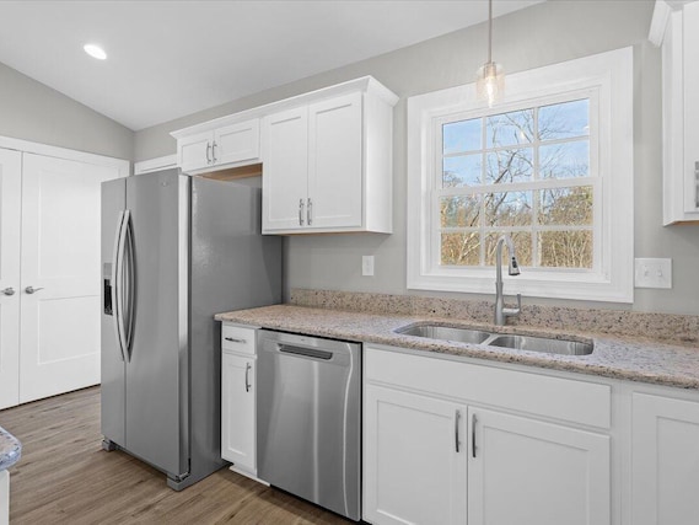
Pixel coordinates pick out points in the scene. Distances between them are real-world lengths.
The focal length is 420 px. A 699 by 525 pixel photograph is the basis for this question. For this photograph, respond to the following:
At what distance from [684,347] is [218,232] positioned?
89.7 inches

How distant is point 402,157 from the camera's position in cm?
251

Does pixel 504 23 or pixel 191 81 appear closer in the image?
pixel 504 23

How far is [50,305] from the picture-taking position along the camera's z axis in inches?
142

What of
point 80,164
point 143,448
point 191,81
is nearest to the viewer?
point 143,448

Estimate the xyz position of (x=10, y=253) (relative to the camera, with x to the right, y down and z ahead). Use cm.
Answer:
(-273, -7, 337)

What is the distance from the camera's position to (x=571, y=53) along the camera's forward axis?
79.4 inches

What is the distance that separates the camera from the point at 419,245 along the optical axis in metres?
2.46

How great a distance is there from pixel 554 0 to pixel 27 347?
4.43 meters

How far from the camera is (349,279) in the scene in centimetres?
274

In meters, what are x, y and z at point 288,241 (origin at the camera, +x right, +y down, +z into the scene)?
(-0.44, -0.15, 3.01)

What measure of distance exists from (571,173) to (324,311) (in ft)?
5.10

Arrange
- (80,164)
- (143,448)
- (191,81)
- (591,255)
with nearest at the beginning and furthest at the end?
(591,255), (143,448), (191,81), (80,164)

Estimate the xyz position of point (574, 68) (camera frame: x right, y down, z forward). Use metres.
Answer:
(1.08, -0.93, 2.01)

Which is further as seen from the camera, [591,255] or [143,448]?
[143,448]

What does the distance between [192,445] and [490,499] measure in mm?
1569

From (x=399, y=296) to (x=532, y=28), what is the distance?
157cm

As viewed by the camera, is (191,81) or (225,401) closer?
(225,401)

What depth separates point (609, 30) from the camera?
1928 millimetres

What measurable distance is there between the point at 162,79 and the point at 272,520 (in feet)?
10.3

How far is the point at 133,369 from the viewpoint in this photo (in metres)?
2.48

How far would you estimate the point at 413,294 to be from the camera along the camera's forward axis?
2.48 meters

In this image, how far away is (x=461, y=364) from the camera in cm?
161
